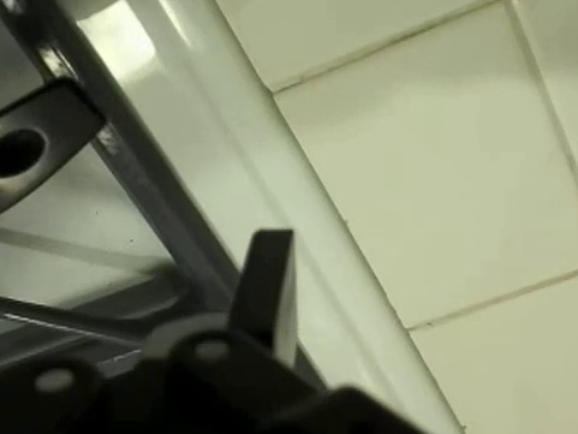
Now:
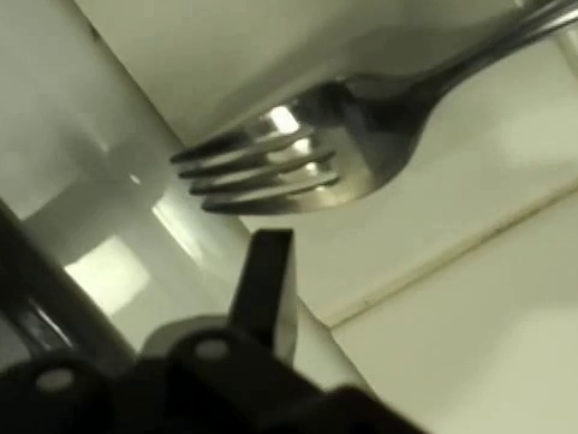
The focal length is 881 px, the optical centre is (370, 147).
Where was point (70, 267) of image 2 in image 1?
[82, 22]
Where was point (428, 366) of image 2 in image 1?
[340, 130]
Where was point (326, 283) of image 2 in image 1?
[273, 58]
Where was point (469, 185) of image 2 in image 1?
[386, 0]
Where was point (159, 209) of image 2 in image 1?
out of view
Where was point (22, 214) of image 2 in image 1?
out of view
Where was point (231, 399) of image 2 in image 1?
on the gripper
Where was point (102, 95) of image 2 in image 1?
out of view
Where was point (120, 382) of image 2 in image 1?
on the gripper
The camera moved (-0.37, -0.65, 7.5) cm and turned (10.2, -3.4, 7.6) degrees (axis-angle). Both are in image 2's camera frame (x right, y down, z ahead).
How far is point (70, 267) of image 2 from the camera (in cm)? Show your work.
In image 1: (82, 22)
Lens distortion: small
With the camera's turn undone = (82, 22) rotated by (-10.2, 3.4, -7.6) degrees = (137, 215)
Disparity in x = 137 - 70 = 67 px
Pixels from centre = 137 - 370 = -233 px
Depth = (focal length * move right - pixels from centre * move ahead) / disparity = (881 * (-0.37) - (-233) * 7.5) / 67 = (-325.97 - (-1747.5)) / 67 = 1421.53 / 67 = 21.2 cm
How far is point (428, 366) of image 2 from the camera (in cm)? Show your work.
In image 1: (340, 130)
Lens distortion: small
With the camera's turn undone = (340, 130) rotated by (-10.2, 3.4, -7.6) degrees = (401, 288)
Disparity in y = 288 - 366 = -78 px
Pixels from centre = 288 - 147 = 141 px
Depth = (focal length * move down - pixels from centre * move ahead) / disparity = (881 * (-0.65) - 141 * 7.5) / (-78) = (-572.65 - 1057.5) / (-78) = -1630.15 / (-78) = 20.9 cm
